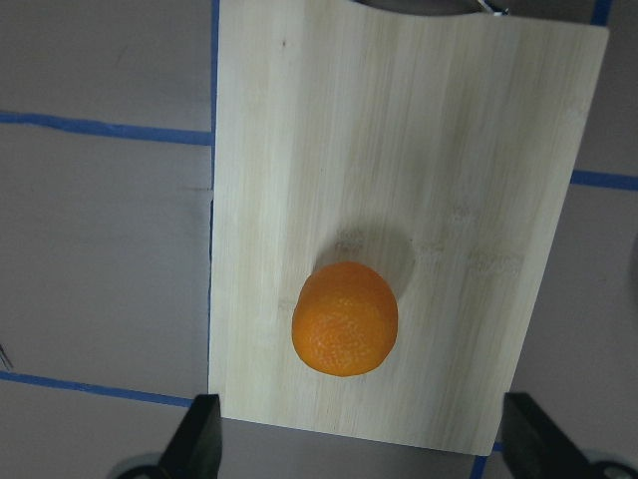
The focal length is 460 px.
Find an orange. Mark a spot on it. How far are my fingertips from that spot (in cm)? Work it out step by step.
Where the fingertips would meet: pixel (357, 406), depth ≈ 16.0 cm
Orange: pixel (345, 316), depth ≈ 26.1 cm
Forward = object depth - fingertip depth = 26.1 - 16.0 = 10.1 cm
Right of the fingertips ≈ 0.1 cm
Down from the fingertips ≈ -1.4 cm
Total distance = sqrt(forward^2 + right^2 + down^2) = sqrt(10.1^2 + 0.1^2 + (-1.4)^2) = 10.2 cm
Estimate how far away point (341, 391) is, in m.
0.36
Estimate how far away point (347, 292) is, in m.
0.27
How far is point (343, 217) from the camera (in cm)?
30.6
